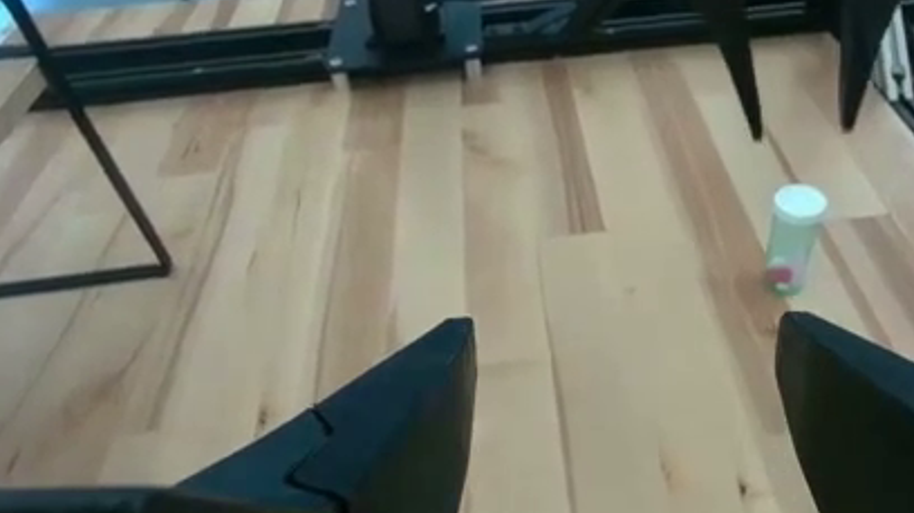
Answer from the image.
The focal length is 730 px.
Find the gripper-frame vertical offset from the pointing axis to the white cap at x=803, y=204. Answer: down by 64 millimeters
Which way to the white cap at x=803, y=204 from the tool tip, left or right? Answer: right
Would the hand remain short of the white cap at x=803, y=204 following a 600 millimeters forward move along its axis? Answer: no
